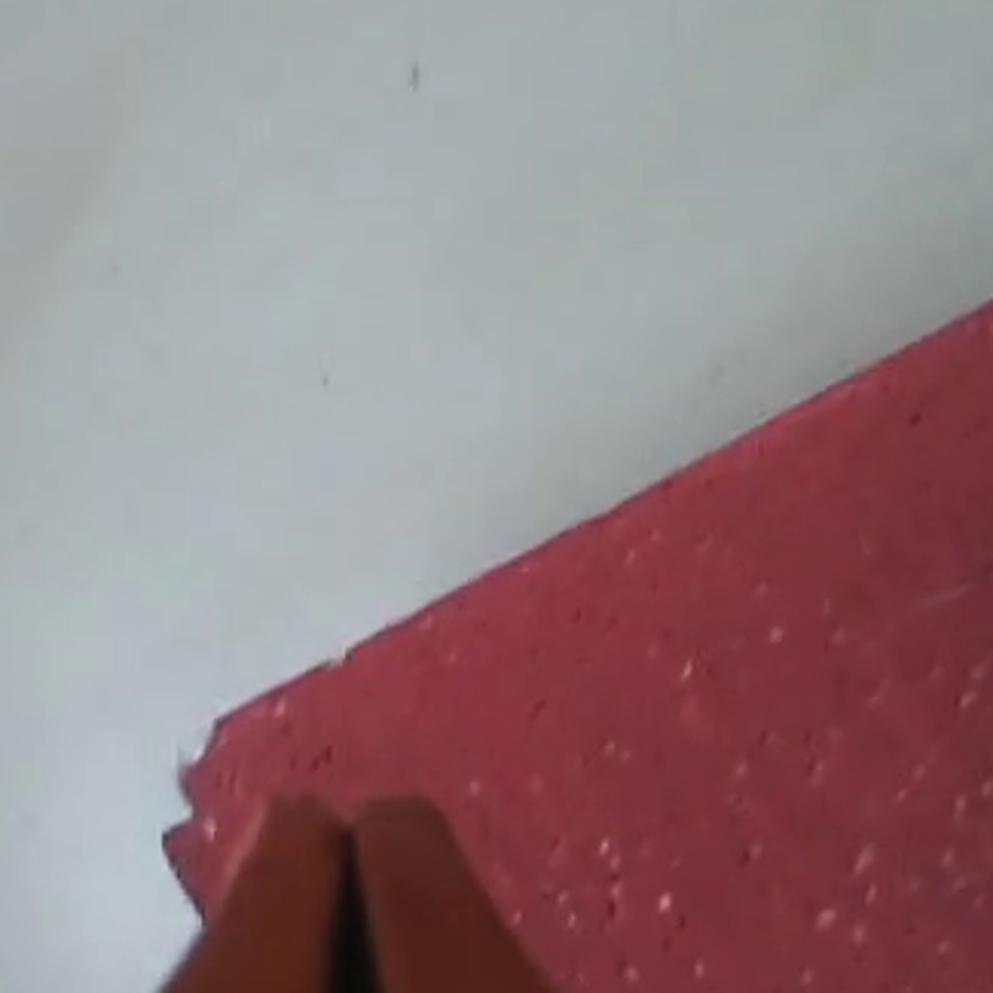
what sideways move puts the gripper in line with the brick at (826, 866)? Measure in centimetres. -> right by 7.5
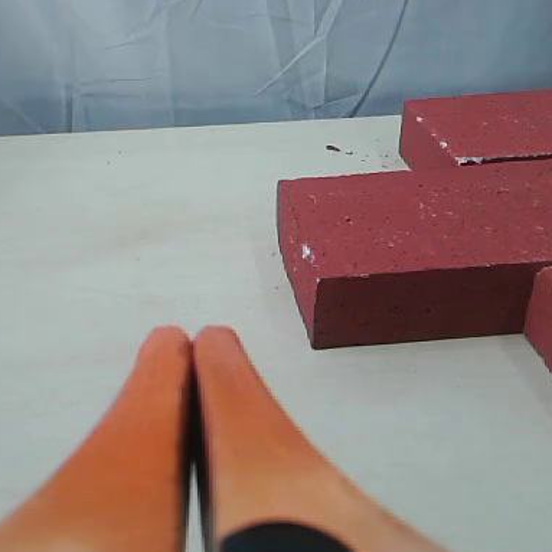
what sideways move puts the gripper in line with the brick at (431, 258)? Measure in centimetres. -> right by 13.6
